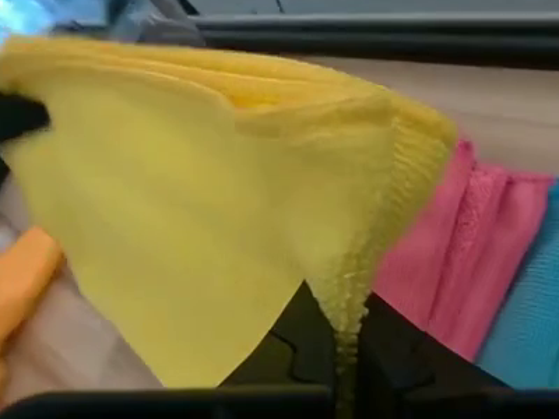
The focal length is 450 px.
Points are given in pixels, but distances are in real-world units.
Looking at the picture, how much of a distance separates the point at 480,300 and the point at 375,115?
0.479ft

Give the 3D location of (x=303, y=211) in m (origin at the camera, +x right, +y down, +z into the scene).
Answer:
(0.006, 0.001, 0.111)

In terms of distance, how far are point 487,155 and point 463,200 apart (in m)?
0.046

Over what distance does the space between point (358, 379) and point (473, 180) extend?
0.172 m

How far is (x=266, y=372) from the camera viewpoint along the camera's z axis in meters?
0.062

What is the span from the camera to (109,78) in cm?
16.7

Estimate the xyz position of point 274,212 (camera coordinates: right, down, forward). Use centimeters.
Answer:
(-0.1, 0.1, 12.1)

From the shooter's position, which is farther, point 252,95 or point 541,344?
point 541,344

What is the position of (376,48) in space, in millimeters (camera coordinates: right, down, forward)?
(69, -114, 317)

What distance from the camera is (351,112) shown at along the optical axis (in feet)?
0.333

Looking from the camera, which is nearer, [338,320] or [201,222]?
[338,320]

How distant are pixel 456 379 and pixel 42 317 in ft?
1.368

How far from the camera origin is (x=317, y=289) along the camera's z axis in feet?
0.311

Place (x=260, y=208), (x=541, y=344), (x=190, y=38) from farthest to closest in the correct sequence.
(x=190, y=38) → (x=541, y=344) → (x=260, y=208)

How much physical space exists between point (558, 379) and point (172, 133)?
7.26 inches

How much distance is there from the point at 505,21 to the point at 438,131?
0.696 feet

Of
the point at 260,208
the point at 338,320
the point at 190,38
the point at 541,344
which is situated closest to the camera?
the point at 338,320

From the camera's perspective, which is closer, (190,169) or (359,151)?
(359,151)

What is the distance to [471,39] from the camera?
10.64 inches

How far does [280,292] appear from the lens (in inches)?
4.96

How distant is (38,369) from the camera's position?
0.371 m

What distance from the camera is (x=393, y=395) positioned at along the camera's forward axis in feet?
0.204

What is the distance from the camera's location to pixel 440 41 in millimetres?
282
